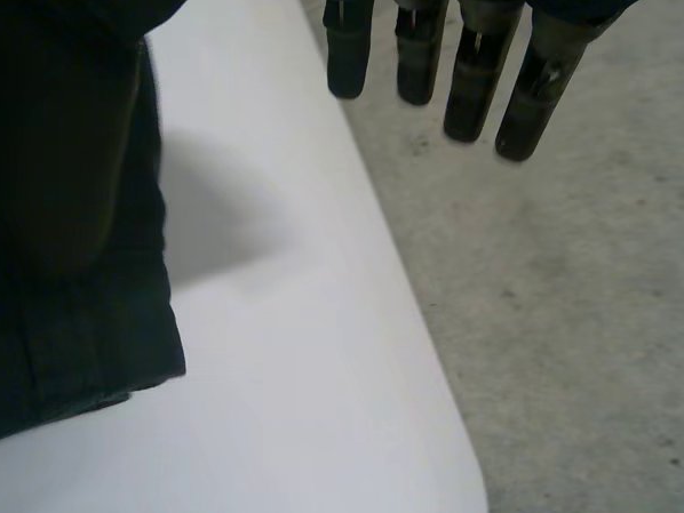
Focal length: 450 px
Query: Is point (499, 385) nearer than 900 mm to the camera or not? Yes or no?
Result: yes
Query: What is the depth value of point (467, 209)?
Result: about 529 mm
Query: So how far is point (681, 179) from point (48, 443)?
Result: about 550 mm
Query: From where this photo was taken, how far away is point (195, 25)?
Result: about 289 mm
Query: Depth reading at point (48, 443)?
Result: about 131 mm
